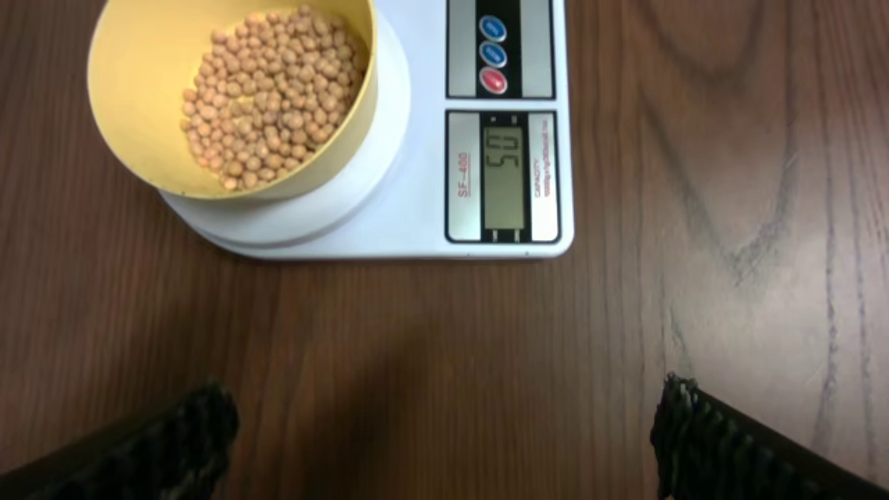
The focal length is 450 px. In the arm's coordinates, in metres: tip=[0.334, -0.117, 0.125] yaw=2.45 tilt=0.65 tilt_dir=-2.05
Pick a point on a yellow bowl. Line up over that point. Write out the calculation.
Yellow bowl: at (149, 47)
Going straight down, the gripper lands at: (485, 367)
Gap right in the picture ≈ -0.142 m
Gap up in the picture ≈ 0.137 m
Picture right, in the arm's axes = (cos(yaw), sin(yaw)) = (cos(2.45), sin(2.45)) = (-0.770, 0.638)
Picture up, in the arm's axes = (-sin(yaw), cos(yaw)) = (-0.638, -0.770)
Move = gap right * picture right + gap up * picture up = -0.142 * (-0.770, 0.638) + 0.137 * (-0.638, -0.770) = (0.022, -0.196) m
Goal = tip + move = (0.334, -0.117) + (0.022, -0.196) = (0.356, -0.313) m
Length of the move = sqrt(0.022^2 + (-0.196)^2) = 0.197 m
Lined up already (within 0.02 m)? 0.197 >= 0.02, so no
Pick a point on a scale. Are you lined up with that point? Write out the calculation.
Scale: at (449, 189)
Going straight down, the gripper lands at: (485, 367)
Gap right in the picture ≈ -0.016 m
Gap up in the picture ≈ 0.083 m
Picture right, in the arm's axes = (cos(yaw), sin(yaw)) = (cos(2.45), sin(2.45)) = (-0.770, 0.638)
Picture up, in the arm's axes = (-sin(yaw), cos(yaw)) = (-0.638, -0.770)
Move = gap right * picture right + gap up * picture up = -0.016 * (-0.770, 0.638) + 0.083 * (-0.638, -0.770) = (-0.041, -0.074) m
Goal = tip + move = (0.334, -0.117) + (-0.041, -0.074) = (0.293, -0.191) m
Length of the move = sqrt((-0.041)^2 + (-0.074)^2) = 0.085 m
Lined up (within 0.02 m)? 0.085 >= 0.02, so no
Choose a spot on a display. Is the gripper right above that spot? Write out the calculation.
Display: at (504, 147)
Going straight down, the gripper lands at: (485, 367)
Gap right in the picture ≈ 0.011 m
Gap up in the picture ≈ 0.105 m
Picture right, in the arm's axes = (cos(yaw), sin(yaw)) = (cos(2.45), sin(2.45)) = (-0.770, 0.638)
Picture up, in the arm's axes = (-sin(yaw), cos(yaw)) = (-0.638, -0.770)
Move = gap right * picture right + gap up * picture up = 0.011 * (-0.770, 0.638) + 0.105 * (-0.638, -0.770) = (-0.075, -0.074) m
Goal = tip + move = (0.334, -0.117) + (-0.075, -0.074) = (0.259, -0.191) m
Length of the move = sqrt((-0.075)^2 + (-0.074)^2) = 0.105 m
Lined up (within 0.02 m)? 0.105 >= 0.02, so no
